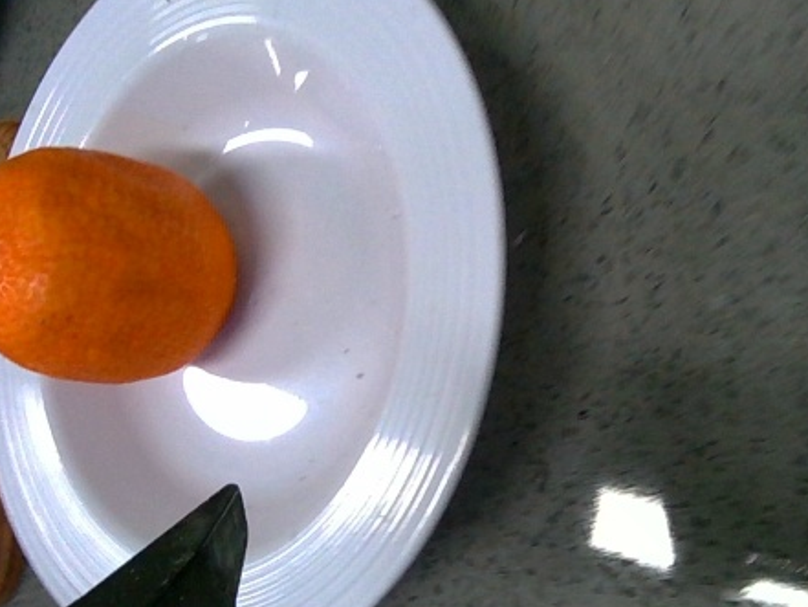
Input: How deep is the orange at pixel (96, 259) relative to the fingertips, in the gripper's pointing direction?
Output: approximately 10.3 cm
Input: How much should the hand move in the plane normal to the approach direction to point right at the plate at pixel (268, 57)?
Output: left 7.1 cm and up 3.3 cm
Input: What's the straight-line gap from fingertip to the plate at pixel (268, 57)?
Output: approximately 18.0 cm
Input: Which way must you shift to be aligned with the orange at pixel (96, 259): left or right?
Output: left
